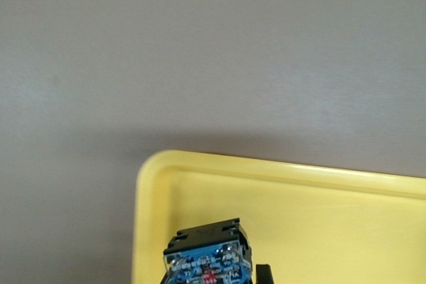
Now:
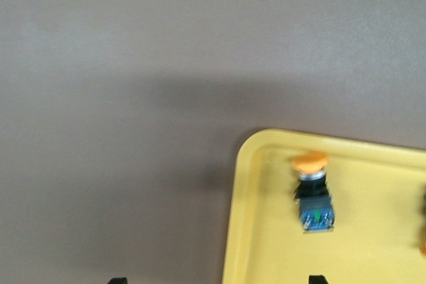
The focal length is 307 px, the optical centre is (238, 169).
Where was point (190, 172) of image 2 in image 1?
[93, 202]
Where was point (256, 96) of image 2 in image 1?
[158, 118]
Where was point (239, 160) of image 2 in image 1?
[140, 185]
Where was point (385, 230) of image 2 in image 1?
[305, 258]
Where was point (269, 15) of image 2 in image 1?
[167, 36]
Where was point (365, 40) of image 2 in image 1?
[263, 59]
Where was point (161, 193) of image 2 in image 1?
[63, 228]
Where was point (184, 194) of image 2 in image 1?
[88, 227]
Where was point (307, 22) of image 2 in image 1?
[204, 42]
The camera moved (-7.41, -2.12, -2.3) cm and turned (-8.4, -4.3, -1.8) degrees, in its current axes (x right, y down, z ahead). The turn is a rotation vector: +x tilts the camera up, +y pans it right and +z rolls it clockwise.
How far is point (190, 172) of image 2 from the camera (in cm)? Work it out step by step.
Same point in image 1: (93, 202)
Lens distortion: small
Corrected for the turn = (93, 202) rotated by (8.4, 4.3, 1.8) degrees = (121, 152)
Disparity in x = 121 - 190 = -69 px
Pixels from centre = 121 - 238 = -117 px
Depth = (focal length * move right - pixels from centre * move ahead) / disparity = (307 * (-7.41) - (-117) * (-2.3)) / (-69) = (-2274.87 - 269.1) / (-69) = -2543.97 / (-69) = 36.9 cm
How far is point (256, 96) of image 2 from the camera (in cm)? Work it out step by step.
Same point in image 1: (158, 118)
Lens distortion: small
Corrected for the turn = (158, 118) rotated by (8.4, 4.3, 1.8) degrees = (182, 69)
Disparity in x = 182 - 256 = -74 px
Pixels from centre = 182 - 238 = -56 px
Depth = (focal length * move right - pixels from centre * move ahead) / disparity = (307 * (-7.41) - (-56) * (-2.3)) / (-74) = (-2274.87 - 128.8) / (-74) = -2403.67 / (-74) = 32.5 cm
